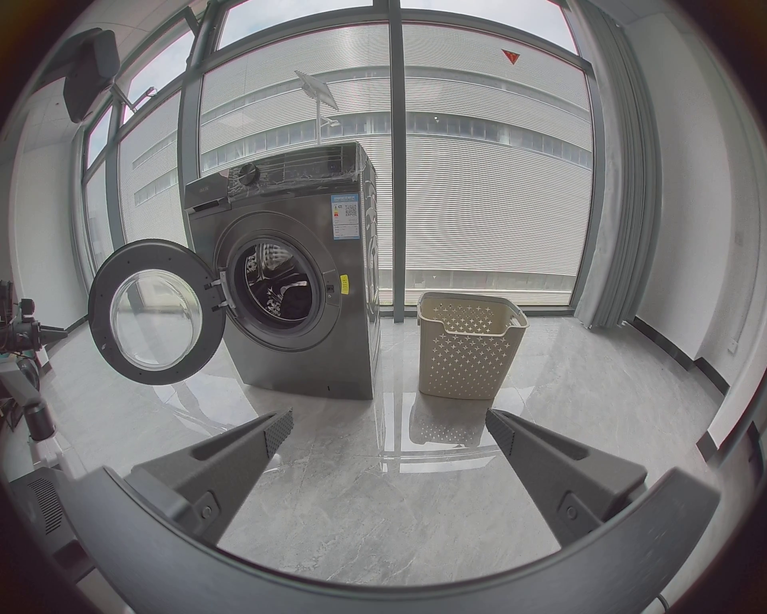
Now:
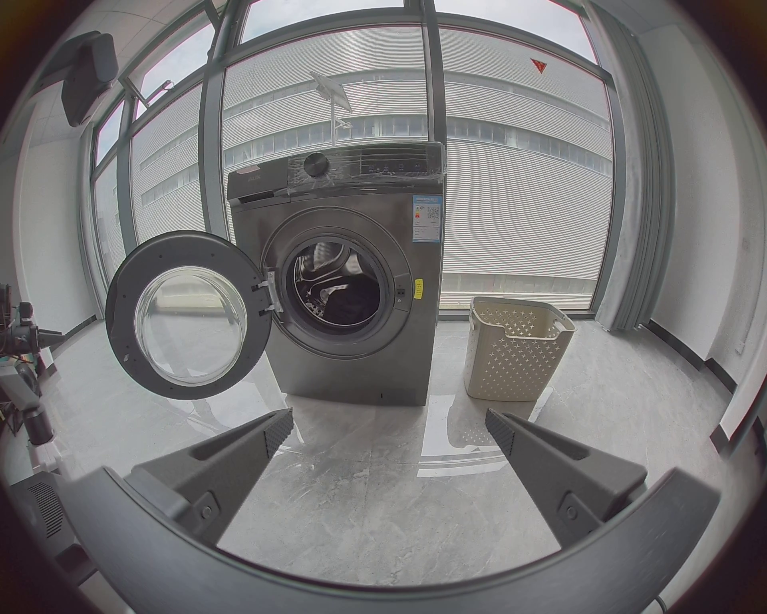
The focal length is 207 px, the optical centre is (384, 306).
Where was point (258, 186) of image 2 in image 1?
[207, 196]
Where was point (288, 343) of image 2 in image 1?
[242, 336]
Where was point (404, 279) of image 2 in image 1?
[331, 275]
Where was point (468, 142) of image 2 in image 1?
[431, 137]
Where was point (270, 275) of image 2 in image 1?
[222, 274]
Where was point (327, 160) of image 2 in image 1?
[257, 169]
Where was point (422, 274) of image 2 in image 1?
[346, 270]
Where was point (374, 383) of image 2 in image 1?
[320, 375]
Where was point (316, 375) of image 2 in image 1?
[270, 367]
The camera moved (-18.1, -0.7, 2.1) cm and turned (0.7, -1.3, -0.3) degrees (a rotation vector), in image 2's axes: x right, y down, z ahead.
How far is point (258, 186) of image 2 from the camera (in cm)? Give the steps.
In image 1: (207, 196)
Lens distortion: too large to triangulate
Depth by eye ≈ 44.3 cm
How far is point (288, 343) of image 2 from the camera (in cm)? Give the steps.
In image 1: (242, 336)
Lens distortion: too large to triangulate
Depth by eye ≈ 65.3 cm
